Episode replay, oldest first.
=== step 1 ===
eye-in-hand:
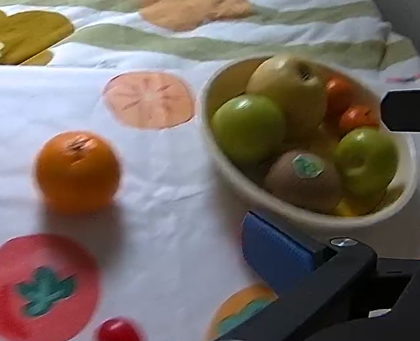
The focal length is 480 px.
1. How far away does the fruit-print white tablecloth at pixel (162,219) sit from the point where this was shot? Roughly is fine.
The fruit-print white tablecloth at pixel (162,219) sits about 0.34 m away.
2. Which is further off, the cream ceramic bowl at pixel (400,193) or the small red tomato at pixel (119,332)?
The cream ceramic bowl is the farther one.
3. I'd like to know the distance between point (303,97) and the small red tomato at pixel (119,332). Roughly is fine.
My estimate is 0.23 m.
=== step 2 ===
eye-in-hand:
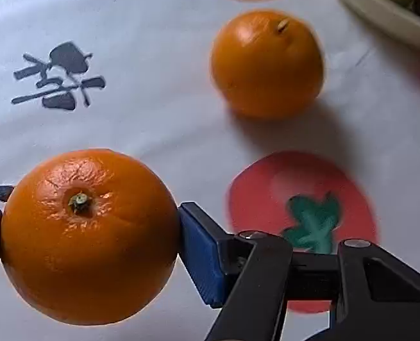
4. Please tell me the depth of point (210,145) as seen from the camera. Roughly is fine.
About 0.25 m from the camera.
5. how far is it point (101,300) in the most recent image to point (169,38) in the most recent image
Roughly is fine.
Around 0.20 m.
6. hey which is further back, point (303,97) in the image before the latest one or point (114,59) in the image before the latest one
Farther: point (114,59) in the image before the latest one
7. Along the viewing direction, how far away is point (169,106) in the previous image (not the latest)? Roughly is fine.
Approximately 0.43 m.
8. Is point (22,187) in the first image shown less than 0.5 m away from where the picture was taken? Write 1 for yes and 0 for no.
1
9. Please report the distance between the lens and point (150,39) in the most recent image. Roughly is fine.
0.28 m from the camera.
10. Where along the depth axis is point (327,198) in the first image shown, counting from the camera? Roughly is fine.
Roughly 0.34 m from the viewpoint.
